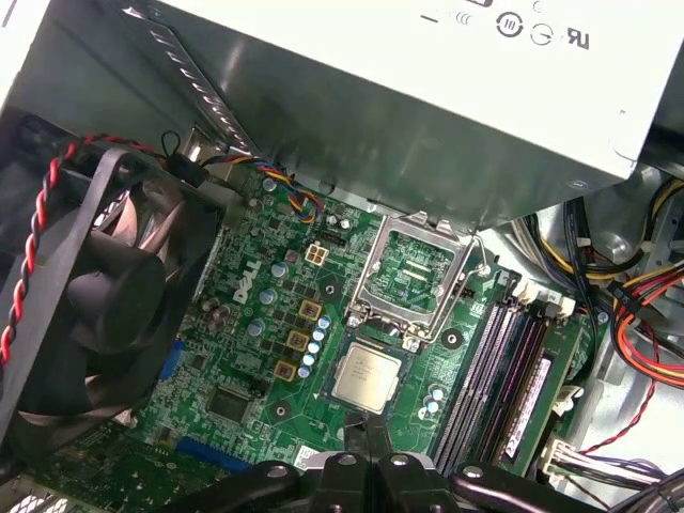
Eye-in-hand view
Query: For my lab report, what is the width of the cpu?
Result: 3.3 centimetres
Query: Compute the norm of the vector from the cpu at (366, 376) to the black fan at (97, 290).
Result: 14.9 centimetres
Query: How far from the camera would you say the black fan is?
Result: 13.1 centimetres
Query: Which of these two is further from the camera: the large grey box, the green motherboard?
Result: the green motherboard
